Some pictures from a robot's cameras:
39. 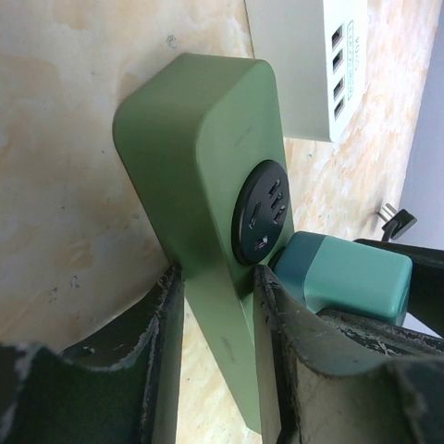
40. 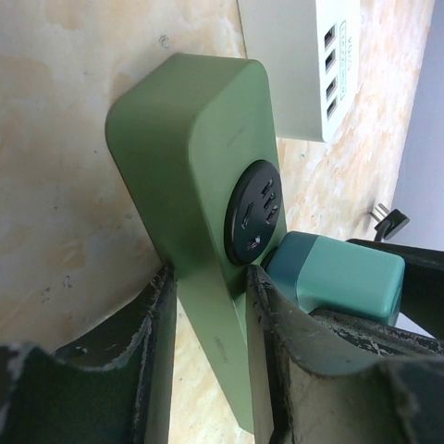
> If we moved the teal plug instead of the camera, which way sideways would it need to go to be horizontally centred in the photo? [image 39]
left
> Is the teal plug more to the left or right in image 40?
right
